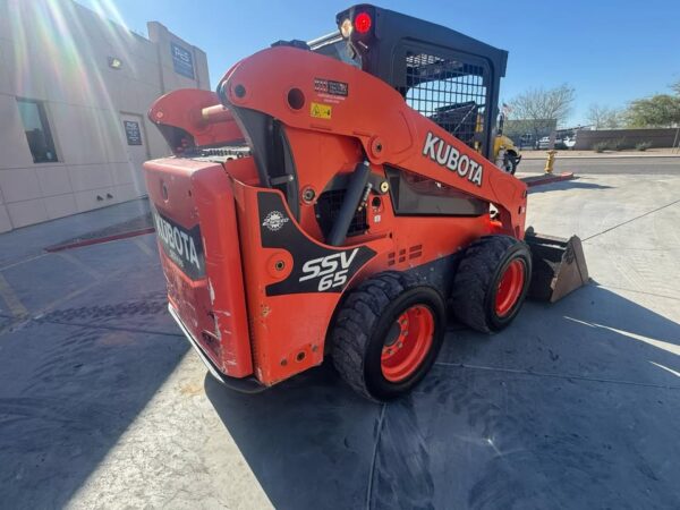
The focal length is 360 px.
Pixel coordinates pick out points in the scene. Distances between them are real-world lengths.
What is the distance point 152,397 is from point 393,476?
1851mm

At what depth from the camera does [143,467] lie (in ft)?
6.98

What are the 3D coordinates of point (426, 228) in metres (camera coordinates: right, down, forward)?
(0.70, -0.21, 2.91)

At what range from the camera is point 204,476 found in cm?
205

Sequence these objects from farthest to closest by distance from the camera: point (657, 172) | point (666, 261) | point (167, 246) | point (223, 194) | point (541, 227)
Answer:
point (657, 172), point (541, 227), point (666, 261), point (167, 246), point (223, 194)

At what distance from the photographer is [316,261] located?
2109mm

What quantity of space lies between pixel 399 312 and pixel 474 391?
0.90 meters

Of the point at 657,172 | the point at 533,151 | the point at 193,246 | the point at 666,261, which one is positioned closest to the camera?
the point at 193,246

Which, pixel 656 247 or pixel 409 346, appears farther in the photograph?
pixel 656 247

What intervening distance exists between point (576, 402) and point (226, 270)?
2.49m

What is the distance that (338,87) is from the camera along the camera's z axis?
202cm

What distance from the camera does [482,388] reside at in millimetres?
2670

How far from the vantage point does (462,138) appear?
10.4ft

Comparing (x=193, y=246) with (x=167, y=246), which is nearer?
(x=193, y=246)

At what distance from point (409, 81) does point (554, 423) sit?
2539 mm

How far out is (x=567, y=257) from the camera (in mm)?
3939

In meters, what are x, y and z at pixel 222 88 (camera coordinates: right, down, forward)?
(-0.54, -0.76, 1.67)

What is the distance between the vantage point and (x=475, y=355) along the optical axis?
3.07m

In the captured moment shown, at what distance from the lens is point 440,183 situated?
2812 millimetres

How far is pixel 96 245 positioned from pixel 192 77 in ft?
40.6

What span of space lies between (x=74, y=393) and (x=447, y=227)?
3242mm

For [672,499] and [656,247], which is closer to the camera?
[672,499]

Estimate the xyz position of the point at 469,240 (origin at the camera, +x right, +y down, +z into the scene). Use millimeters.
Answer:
(1227, -134, 3424)
